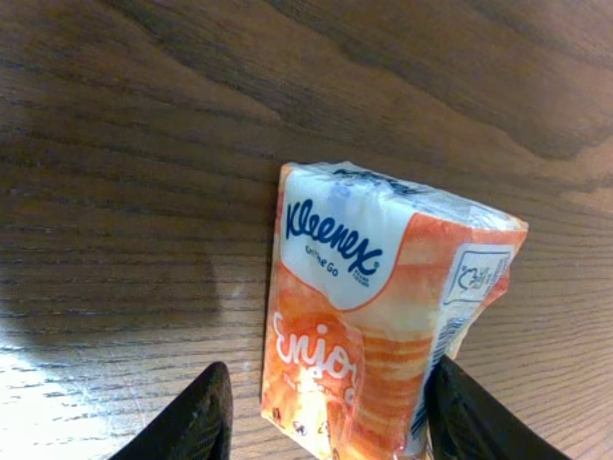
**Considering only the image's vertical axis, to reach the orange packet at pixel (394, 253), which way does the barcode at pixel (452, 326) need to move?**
Up

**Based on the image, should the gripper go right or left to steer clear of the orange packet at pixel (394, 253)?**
Left

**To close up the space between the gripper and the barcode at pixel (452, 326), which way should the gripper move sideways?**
Right

